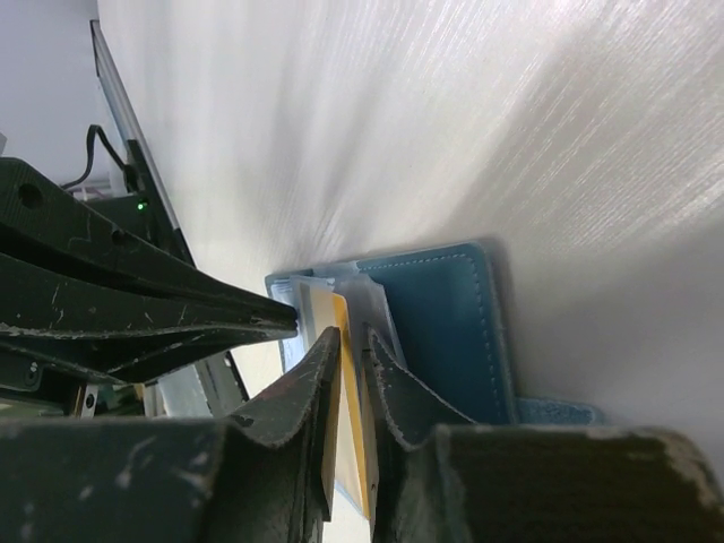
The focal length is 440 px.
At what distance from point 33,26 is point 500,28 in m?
0.684

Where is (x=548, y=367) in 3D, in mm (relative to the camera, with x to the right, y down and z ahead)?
(44, 22, 104)

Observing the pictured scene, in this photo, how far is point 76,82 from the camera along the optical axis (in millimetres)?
624

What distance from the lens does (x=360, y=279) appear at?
14.9 cm

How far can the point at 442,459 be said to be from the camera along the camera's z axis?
0.115 feet

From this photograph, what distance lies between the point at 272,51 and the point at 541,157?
135 millimetres

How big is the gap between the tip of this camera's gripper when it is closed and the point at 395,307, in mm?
19

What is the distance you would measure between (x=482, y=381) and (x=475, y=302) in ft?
0.072

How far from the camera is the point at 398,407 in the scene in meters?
0.082

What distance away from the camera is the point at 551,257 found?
0.317 ft

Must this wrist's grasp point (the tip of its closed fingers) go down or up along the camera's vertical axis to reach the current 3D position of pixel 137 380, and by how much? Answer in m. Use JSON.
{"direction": "down", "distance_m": 0.027}

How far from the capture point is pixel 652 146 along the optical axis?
75mm

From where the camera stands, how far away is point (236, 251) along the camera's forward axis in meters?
0.282

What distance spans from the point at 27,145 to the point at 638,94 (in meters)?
0.825

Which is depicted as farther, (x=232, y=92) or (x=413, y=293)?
(x=232, y=92)

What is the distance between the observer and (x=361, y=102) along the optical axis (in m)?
0.140

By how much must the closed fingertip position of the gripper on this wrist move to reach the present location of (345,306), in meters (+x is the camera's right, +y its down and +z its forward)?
(-0.002, -0.009, 0.006)

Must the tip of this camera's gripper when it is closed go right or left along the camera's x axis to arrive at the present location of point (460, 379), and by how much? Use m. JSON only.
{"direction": "right", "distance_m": 0.031}

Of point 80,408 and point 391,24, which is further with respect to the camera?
point 80,408

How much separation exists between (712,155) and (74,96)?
780 millimetres

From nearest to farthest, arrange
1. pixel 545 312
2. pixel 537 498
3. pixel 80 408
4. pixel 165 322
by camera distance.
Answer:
pixel 537 498 < pixel 545 312 < pixel 165 322 < pixel 80 408

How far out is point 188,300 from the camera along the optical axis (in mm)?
171

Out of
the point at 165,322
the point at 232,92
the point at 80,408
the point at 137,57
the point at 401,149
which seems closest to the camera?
the point at 401,149

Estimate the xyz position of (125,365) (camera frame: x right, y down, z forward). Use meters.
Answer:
(-0.097, 0.037, 0.180)

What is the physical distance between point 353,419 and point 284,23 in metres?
0.155

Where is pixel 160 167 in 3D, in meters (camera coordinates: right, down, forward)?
(-0.193, -0.103, 0.421)

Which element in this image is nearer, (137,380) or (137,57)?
(137,380)
